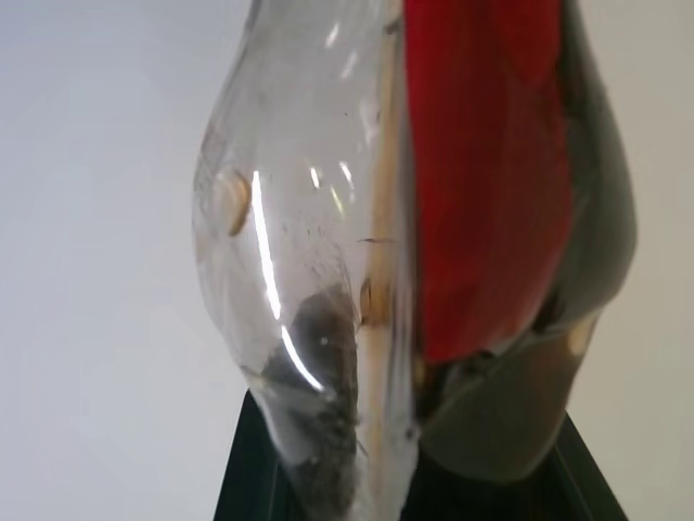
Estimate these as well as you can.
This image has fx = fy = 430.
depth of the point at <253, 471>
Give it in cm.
Around 6.2 cm
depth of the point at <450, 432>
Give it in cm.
Around 6.0 cm
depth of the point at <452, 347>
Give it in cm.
Around 7.7 cm
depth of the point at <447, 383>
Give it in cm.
Around 6.5 cm
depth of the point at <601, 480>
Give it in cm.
Around 6.5 cm
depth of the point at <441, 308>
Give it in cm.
Around 9.8 cm
